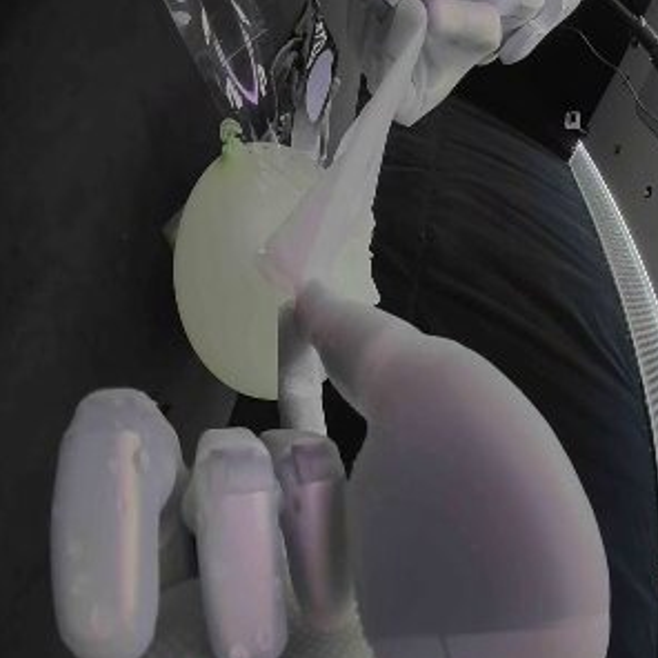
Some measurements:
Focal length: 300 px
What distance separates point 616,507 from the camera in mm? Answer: 712 mm
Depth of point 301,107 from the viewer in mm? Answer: 352 mm
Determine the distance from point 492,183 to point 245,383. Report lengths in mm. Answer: 1671 mm
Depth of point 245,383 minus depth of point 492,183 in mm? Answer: -1206 mm
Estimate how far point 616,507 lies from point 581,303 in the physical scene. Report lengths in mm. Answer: 789 mm
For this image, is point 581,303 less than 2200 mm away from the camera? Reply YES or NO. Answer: YES
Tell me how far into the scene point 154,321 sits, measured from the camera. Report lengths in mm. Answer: 226 mm
